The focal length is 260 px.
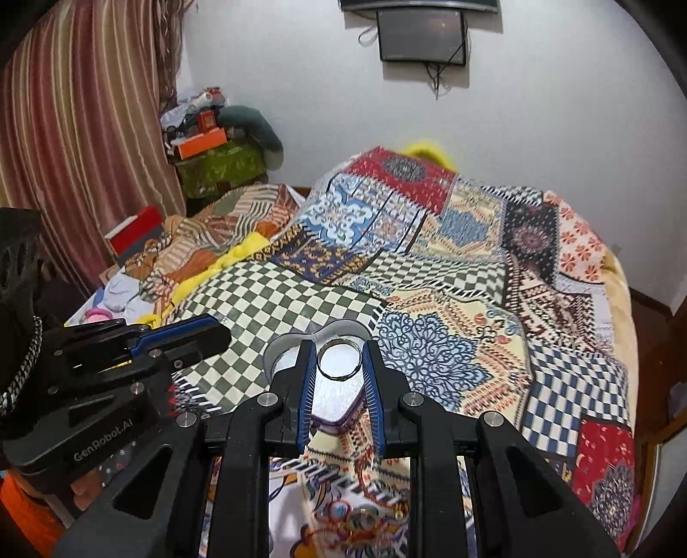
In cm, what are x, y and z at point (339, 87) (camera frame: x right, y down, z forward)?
(2.7, -103.0, 111.2)

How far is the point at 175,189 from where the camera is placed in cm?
145.7

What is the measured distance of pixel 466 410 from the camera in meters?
0.174

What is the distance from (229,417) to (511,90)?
138.2cm

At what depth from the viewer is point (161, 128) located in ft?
4.068

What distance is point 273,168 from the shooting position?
5.420 ft

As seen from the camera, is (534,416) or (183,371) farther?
(183,371)

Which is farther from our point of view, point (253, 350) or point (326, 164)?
point (326, 164)

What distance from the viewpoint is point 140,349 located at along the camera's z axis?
11.3 cm

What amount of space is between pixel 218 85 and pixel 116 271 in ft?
4.652

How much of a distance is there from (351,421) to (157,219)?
119.6 centimetres

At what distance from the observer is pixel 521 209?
0.499 metres

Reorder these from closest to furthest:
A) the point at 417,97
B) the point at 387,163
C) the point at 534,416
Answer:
the point at 534,416
the point at 387,163
the point at 417,97

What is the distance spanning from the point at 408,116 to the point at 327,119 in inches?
17.86

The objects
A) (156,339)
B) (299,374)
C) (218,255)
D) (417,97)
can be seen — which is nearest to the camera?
(299,374)

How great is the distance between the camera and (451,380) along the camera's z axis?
0.692ft

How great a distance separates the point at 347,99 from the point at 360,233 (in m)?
1.104

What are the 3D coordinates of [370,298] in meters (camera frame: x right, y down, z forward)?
(0.040, 0.017, 0.295)

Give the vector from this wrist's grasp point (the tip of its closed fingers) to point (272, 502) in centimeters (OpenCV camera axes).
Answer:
(-4.4, 11.6, 0.5)

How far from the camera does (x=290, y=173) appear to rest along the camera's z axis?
163.1 cm

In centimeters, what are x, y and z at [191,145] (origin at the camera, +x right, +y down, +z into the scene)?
(-77.8, -75.1, 114.4)

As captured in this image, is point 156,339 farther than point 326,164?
No

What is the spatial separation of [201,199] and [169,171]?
12.37 inches

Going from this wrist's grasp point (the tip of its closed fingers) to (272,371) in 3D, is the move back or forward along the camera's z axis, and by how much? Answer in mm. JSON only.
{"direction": "forward", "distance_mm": 94}

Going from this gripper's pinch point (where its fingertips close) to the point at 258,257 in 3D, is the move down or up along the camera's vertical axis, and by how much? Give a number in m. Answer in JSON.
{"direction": "up", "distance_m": 0.077}

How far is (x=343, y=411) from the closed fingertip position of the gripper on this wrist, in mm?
82

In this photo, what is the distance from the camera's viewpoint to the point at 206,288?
1.086 feet
